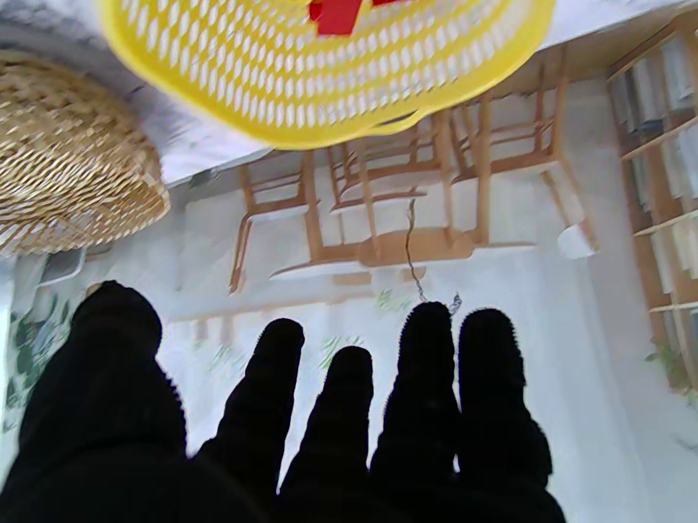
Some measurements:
Depth-wise, the point at [107, 59] or the point at [187, 325]: which comes first?
point at [107, 59]
Depth estimate for the point at [367, 277], please. Give it in centimeters. Digits only.
64.9
Depth of the point at [443, 210] from the viewer (centimeters)? Digits only.
65.8
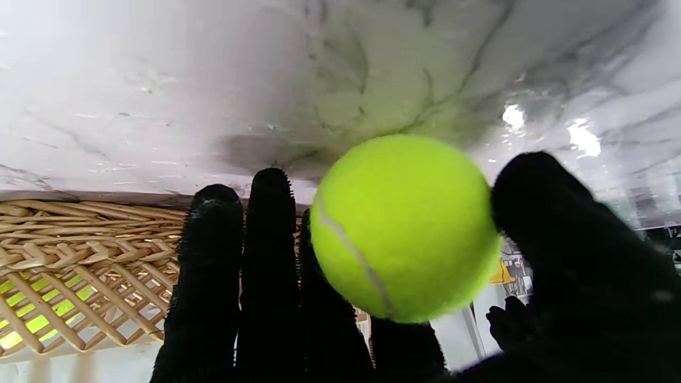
Depth-wise, the point at [144, 206] or the point at [308, 22]: which comes first?
point at [308, 22]
Depth estimate for the point at [443, 331], please. Give it in centimeters. Digits only.
109.5
Depth of the point at [195, 285] from the viewer (centimeters)? Digits only.
9.2
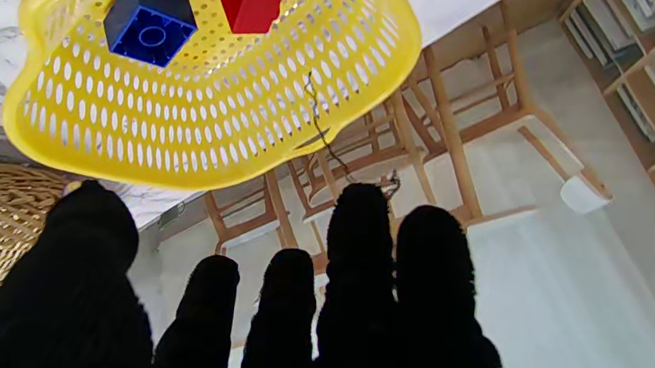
Depth-wise, the point at [142, 40] or the point at [20, 311]: which comes first?
point at [20, 311]
Depth estimate for the point at [286, 180], please. Give it in centimeters. Digits only.
73.1
Depth of the point at [579, 315] from the viewer (centimeters)? Digits only.
57.5
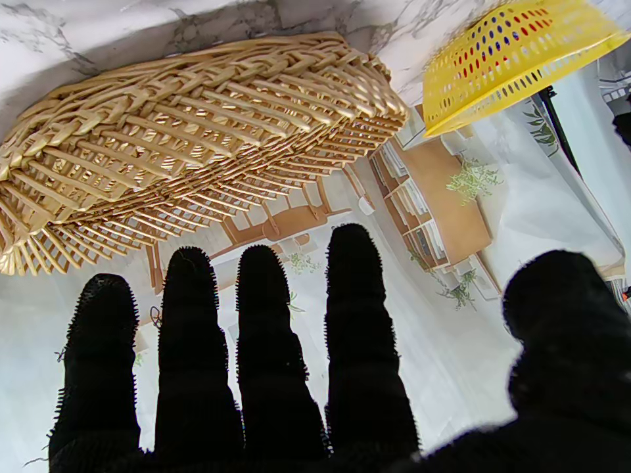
Depth-wise, the point at [29, 254] or the point at [123, 315]: which comes first?
point at [123, 315]
Depth estimate for the point at [459, 206], please. Give it in centimeters. Digits only.
107.0
Depth of the point at [273, 180] from the viewer (centimeters)? Digits only.
39.4
